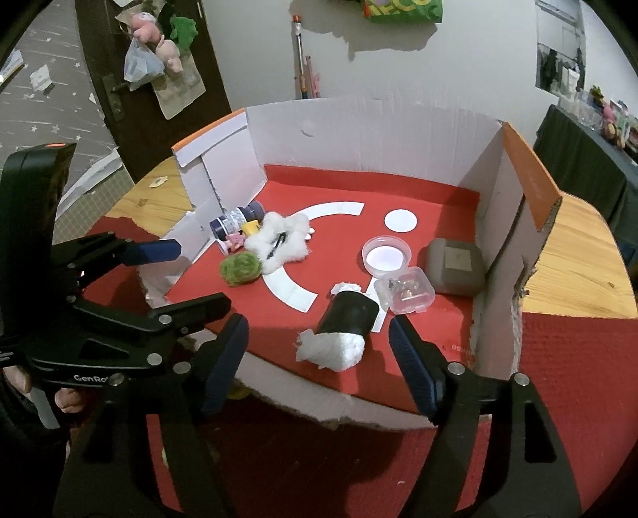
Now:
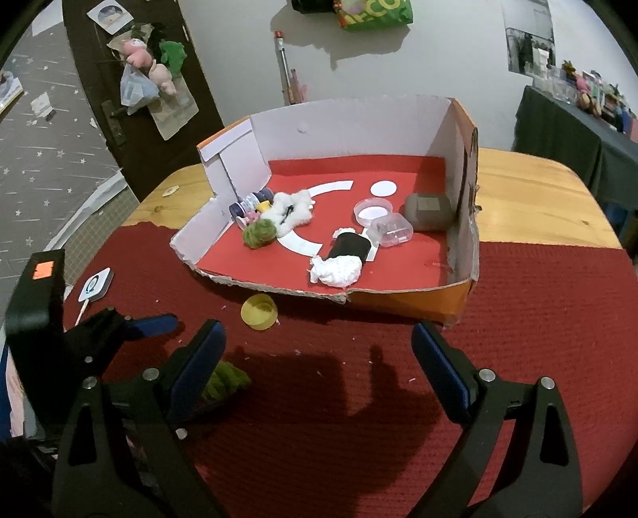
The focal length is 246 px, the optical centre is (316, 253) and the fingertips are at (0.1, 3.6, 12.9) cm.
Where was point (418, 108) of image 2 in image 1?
[458, 126]
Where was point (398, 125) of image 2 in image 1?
[429, 143]
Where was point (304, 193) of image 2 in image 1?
[301, 219]
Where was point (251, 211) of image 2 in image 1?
[235, 233]
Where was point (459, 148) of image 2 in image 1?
[506, 189]
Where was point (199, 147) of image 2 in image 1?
[176, 149]
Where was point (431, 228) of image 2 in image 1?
[456, 292]
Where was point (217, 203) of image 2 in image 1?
[195, 217]
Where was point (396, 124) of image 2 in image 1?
[427, 141]
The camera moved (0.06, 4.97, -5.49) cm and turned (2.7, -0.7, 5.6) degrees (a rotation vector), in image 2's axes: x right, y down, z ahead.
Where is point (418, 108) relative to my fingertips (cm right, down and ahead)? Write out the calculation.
In image 1: (458, 126)
Lens distortion: too large to triangulate
Depth by eye ~ 22.8 cm
Right of the camera ~ 11.6 cm
Down from the camera ~ -16.6 cm
From the fingertips = (right, down, depth) - fingertips = (11.6, -16.6, 22.8) - (0.1, 3.6, 12.9) = (11.5, -20.2, 9.9) cm
Would the fingertips close on that exact spot? no
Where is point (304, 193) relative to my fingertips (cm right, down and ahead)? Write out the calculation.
In image 1: (301, 219)
Lens distortion: small
With the camera's turn undone = (301, 219) rotated by (-2.7, 0.7, -5.6) degrees = (301, 232)
Parallax in y = 232 - 193 = 39 px
Pixels from centre = 232 - 253 = -21 px
Depth = (focal length * move down - pixels from centre * move ahead) / parallax = (246 * 4.97 - (-21) * (-5.49)) / 39 = (1222.62 - 115.29) / 39 = 1107.33 / 39 = 28.4 cm
Right of the camera = (x - centre x) * depth / focal length = (304 - 316) * 28.4 / 246 = -1.4 cm
Down from the camera = (y - centre y) * depth / focal length = (193 - 253) * 28.4 / 246 = -6.9 cm
From the fingertips = (right, down, depth) - fingertips = (-1.4, -6.9, 28.4) - (0.1, 3.6, 12.9) = (-1.5, -10.5, 15.5) cm
Would the fingertips close on that exact spot? no
